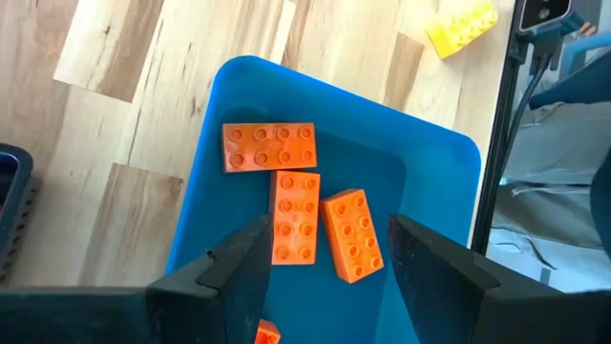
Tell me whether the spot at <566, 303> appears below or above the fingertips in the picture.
below
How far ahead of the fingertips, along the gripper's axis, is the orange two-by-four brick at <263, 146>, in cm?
10.5 cm
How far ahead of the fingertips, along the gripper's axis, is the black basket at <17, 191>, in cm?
2.9 cm
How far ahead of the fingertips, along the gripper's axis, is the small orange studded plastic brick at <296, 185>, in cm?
10.4 cm
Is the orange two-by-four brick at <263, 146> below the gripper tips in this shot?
no
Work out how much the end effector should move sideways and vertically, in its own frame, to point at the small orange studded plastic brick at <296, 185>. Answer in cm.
left by 1.8 cm, then down by 2.5 cm
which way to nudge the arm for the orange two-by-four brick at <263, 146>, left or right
left
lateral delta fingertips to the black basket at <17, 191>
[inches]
left by 5.5 in
